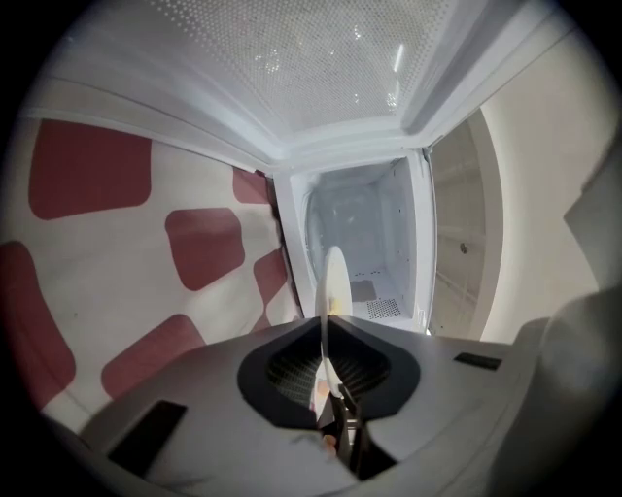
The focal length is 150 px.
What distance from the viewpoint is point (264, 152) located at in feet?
0.425

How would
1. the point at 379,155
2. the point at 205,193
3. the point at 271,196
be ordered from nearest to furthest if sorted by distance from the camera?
the point at 205,193
the point at 379,155
the point at 271,196

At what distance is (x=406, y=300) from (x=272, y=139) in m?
0.332

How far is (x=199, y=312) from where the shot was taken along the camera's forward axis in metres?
0.095

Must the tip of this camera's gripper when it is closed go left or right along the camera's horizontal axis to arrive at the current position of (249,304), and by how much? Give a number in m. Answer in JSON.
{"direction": "left", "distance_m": 0.090}

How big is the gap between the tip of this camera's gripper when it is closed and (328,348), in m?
0.029

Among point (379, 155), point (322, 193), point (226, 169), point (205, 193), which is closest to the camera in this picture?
point (205, 193)

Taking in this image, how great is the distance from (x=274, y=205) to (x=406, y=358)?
0.249 m

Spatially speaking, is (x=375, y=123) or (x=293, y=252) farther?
(x=293, y=252)

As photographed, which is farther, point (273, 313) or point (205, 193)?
point (273, 313)

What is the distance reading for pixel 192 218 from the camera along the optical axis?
0.327 feet

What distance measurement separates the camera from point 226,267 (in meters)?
0.133

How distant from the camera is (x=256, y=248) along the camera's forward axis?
0.184m

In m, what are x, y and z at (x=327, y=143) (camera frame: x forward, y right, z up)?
(0.141, 0.008, 0.113)

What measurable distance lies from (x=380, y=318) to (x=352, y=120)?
1.000ft

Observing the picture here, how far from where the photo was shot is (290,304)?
0.252 m

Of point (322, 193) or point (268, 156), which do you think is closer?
point (268, 156)

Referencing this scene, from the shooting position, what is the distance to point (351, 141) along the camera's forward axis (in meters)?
0.138

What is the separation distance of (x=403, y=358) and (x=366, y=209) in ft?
1.404

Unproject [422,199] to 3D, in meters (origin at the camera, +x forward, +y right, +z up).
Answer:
(0.179, 0.146, 0.066)

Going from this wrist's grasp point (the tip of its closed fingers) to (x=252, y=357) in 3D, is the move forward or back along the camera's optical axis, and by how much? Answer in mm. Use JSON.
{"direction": "back", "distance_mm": 56}

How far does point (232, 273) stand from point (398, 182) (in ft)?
0.915

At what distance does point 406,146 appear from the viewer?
0.148m

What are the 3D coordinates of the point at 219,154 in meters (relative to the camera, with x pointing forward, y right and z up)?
(0.111, -0.096, 0.088)

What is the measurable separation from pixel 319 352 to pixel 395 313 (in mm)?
221

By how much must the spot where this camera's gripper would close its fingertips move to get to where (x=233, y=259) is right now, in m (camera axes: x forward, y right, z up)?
(0.033, -0.100, 0.039)

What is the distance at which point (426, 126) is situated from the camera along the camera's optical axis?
0.328 feet
